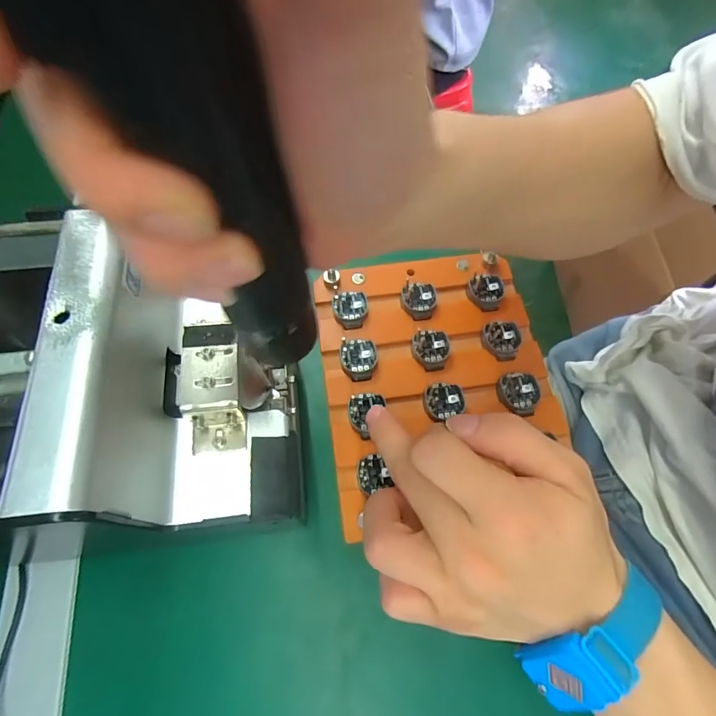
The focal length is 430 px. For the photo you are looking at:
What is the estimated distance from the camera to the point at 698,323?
0.354 meters

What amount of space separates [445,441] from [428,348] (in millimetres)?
112

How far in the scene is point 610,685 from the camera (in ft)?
0.585

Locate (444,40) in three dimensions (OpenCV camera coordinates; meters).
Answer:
(0.151, -0.556, 0.752)

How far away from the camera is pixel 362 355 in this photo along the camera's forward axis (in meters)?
0.294

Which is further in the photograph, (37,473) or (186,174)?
(37,473)

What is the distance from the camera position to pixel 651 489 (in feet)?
1.087

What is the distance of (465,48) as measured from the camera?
0.791m

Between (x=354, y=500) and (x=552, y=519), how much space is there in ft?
0.375

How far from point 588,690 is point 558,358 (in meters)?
0.317

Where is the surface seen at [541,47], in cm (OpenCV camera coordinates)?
(73.1, -124.0, 171.5)

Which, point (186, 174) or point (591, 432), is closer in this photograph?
point (186, 174)

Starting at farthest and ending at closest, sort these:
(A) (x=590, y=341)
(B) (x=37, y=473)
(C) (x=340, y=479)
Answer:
(A) (x=590, y=341), (C) (x=340, y=479), (B) (x=37, y=473)

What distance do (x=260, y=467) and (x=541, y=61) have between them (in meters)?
2.095

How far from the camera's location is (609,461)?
1.171 feet

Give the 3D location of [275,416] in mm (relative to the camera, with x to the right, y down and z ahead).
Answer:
(-40, 29, 210)

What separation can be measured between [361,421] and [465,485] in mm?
101

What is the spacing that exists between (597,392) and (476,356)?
16.9 cm

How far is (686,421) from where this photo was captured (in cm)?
31.6

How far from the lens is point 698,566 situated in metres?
0.311

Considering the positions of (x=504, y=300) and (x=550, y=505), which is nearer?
(x=550, y=505)

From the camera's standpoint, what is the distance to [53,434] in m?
0.138

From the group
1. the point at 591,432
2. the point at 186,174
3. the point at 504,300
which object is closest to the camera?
the point at 186,174
